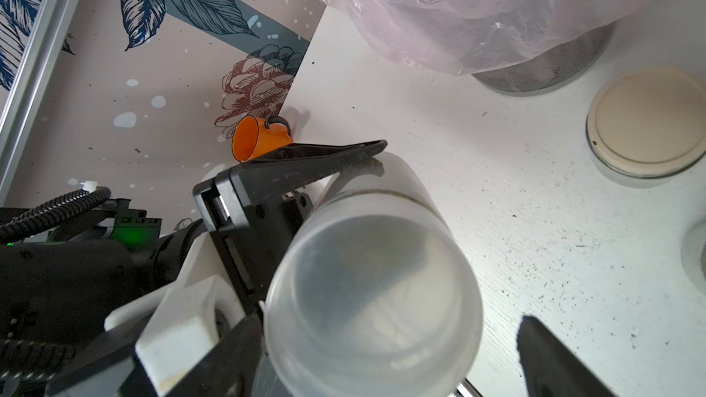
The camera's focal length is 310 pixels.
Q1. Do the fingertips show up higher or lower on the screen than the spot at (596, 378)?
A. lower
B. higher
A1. B.

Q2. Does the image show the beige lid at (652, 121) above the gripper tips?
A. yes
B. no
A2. A.

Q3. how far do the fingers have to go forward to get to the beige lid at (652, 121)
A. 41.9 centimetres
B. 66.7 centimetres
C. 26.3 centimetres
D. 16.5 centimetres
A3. D.

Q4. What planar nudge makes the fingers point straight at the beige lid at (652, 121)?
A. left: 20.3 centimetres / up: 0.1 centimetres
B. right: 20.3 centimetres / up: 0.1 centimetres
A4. B.

